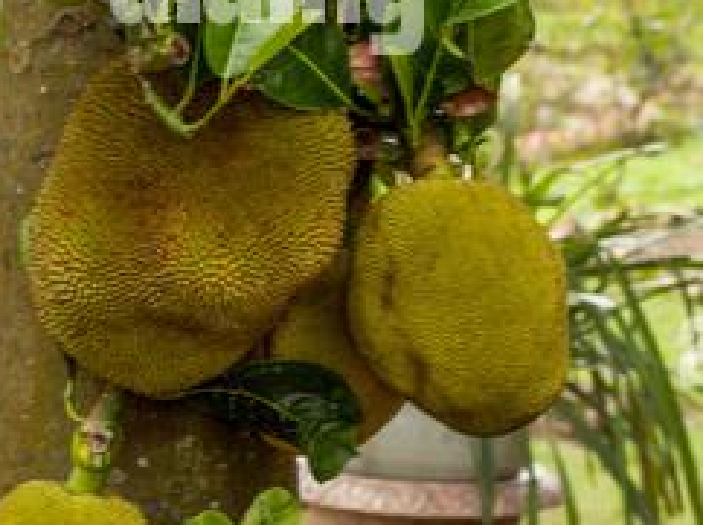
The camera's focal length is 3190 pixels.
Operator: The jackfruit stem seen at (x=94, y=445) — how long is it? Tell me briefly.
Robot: 0.08 m end to end.
